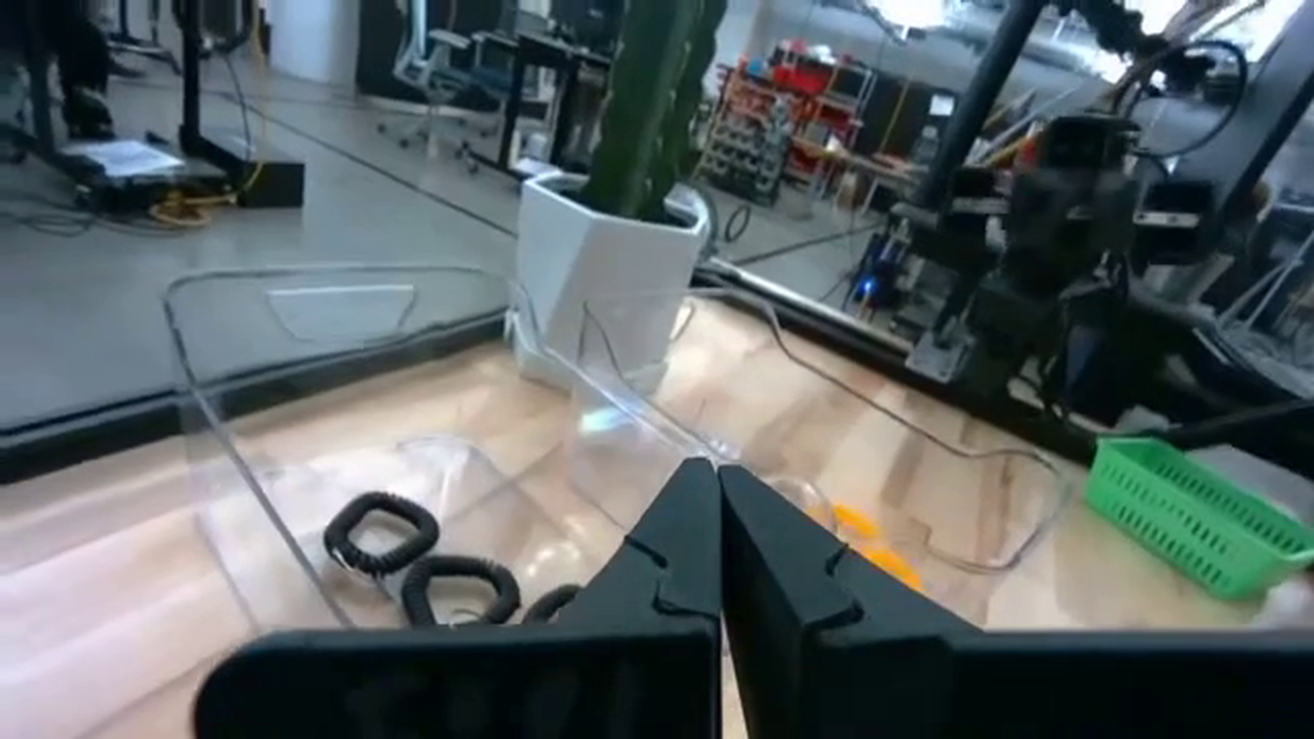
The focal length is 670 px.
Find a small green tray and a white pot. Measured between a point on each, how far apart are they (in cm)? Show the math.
Small green tray: pixel (1212, 526), depth ~ 41.1 cm
White pot: pixel (596, 255), depth ~ 46.0 cm
Offset in the image plane ~ 42.8 cm
Depth offset = 46.0 - 41.1 = 4.9 cm
Distance = sqrt(offset in the image plane**2 + depth offset**2) = sqrt(42.8**2 + 4.9**2) = 43.1 cm
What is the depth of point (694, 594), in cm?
6.4
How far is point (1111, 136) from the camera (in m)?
0.489
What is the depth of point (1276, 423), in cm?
51.3
